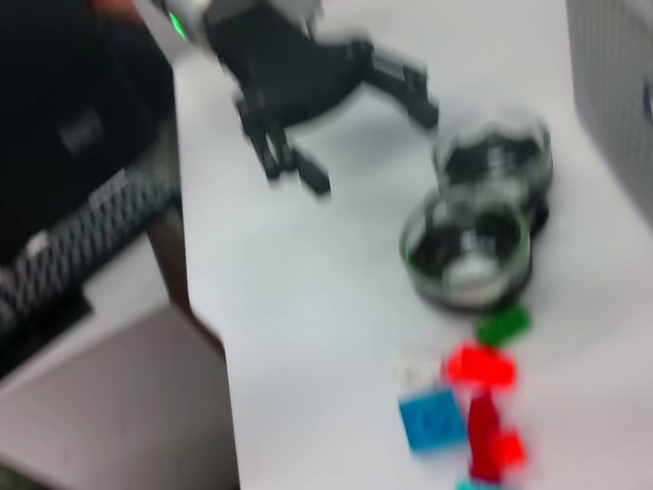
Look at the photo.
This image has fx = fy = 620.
Which is at less depth: pixel (248, 440) or pixel (634, 449)?

pixel (634, 449)

From where the camera stands, is pixel (301, 57) or pixel (162, 309) closer?

pixel (301, 57)

At what distance from the camera does pixel (614, 98) appear? Answer in cm. Round it.

36 cm

